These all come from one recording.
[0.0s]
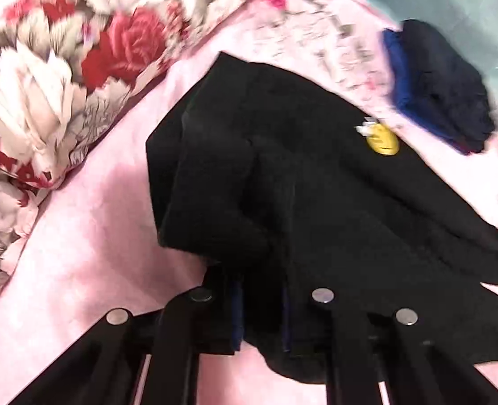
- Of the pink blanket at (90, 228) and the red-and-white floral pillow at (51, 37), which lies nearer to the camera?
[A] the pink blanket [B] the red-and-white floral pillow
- B
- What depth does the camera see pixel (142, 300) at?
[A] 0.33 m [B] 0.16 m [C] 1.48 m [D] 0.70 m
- B
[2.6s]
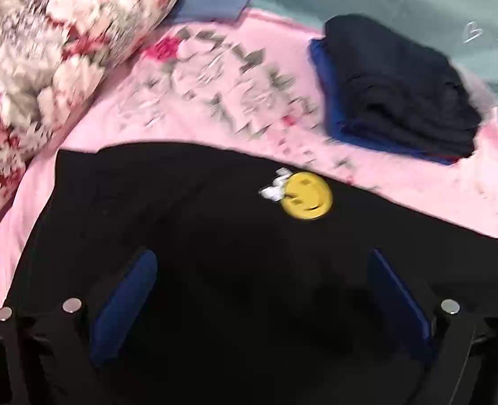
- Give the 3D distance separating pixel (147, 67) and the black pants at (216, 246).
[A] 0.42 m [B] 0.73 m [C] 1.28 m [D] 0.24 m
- D
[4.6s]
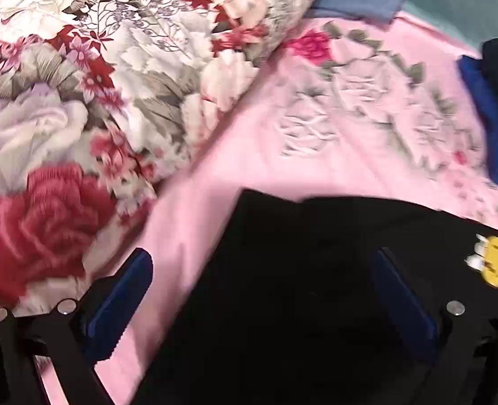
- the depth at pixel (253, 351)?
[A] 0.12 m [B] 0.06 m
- A
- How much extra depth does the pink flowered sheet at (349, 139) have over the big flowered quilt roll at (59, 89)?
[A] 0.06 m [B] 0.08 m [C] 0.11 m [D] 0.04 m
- C
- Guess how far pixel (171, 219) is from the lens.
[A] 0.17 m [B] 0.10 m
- A
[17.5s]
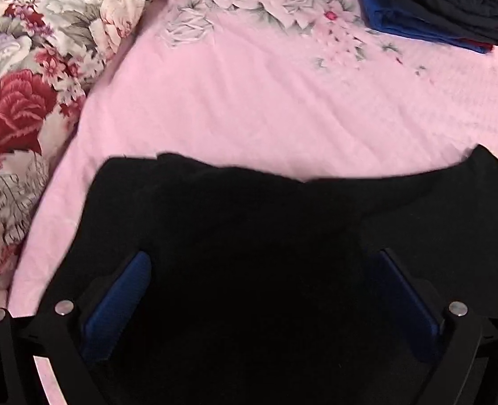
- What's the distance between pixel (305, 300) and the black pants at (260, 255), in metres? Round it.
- 0.03 m
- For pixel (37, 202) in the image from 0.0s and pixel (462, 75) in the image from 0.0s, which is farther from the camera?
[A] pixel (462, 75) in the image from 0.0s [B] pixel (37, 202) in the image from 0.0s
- A
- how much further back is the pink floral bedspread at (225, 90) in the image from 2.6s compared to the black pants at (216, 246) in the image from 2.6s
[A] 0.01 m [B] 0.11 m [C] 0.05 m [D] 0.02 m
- B
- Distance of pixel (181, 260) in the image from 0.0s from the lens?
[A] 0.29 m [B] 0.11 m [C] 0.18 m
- C
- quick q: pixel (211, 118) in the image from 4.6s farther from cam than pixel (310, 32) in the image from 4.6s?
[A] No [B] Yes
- A
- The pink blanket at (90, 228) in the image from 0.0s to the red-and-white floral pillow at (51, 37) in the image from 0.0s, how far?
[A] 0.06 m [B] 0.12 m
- B
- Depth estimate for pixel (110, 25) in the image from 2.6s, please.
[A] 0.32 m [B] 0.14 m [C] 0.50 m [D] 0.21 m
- D
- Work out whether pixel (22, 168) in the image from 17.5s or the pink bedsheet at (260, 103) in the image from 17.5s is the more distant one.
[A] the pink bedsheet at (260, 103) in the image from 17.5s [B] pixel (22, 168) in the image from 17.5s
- A
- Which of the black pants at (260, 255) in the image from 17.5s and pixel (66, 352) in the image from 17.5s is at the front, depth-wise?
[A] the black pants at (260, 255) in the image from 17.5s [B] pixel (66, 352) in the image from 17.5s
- B
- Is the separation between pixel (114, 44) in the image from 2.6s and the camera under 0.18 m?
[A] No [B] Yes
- A
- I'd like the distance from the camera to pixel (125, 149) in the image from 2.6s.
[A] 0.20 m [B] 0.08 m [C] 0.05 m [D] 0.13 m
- A
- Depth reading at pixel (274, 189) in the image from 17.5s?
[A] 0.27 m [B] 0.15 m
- B
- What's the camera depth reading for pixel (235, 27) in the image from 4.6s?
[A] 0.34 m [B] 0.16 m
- B
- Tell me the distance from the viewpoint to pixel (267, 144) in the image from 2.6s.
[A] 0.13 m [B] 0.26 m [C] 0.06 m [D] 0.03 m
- B
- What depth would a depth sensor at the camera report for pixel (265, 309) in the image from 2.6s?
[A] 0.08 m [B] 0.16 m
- B
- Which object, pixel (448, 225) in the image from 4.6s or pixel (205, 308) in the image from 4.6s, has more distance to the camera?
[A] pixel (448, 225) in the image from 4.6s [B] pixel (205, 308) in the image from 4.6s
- A
